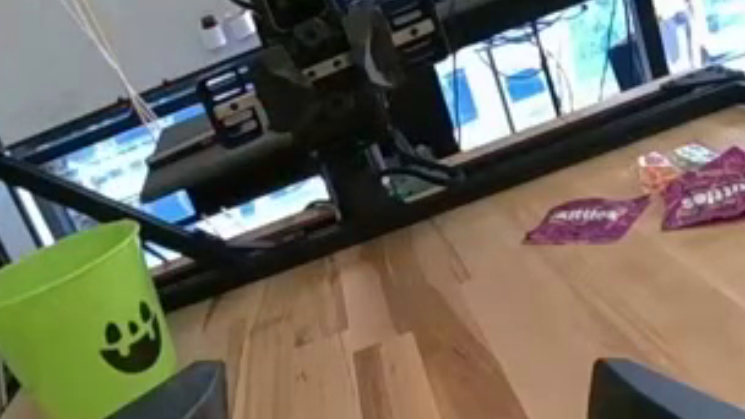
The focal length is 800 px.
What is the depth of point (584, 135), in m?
0.78
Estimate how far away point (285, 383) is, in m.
0.55
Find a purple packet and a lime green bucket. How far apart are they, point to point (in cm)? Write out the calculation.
Purple packet: pixel (586, 219), depth ≈ 61.8 cm
Lime green bucket: pixel (64, 312), depth ≈ 56.1 cm
Difference across the image ≈ 39.3 cm
Depth difference = 61.8 − 56.1 = 5.7 cm
Straight-line distance = √(difference across the image² + depth difference²) = √(39.3² + 5.7²) = 39.7 cm
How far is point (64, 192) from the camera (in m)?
0.73
